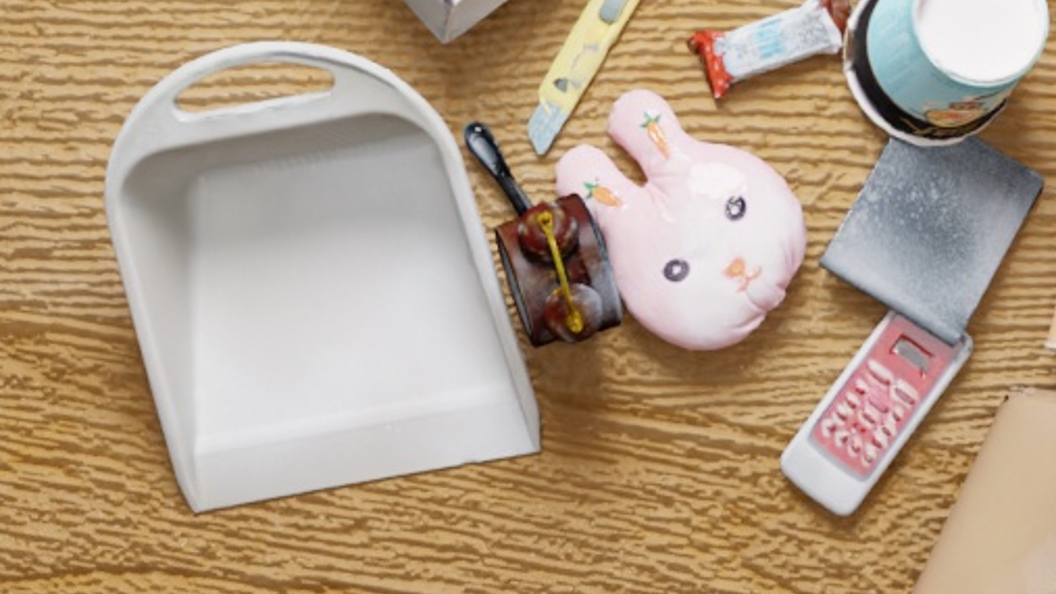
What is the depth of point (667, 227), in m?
1.124
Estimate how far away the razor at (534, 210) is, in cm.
116.3
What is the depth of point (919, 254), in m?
1.146
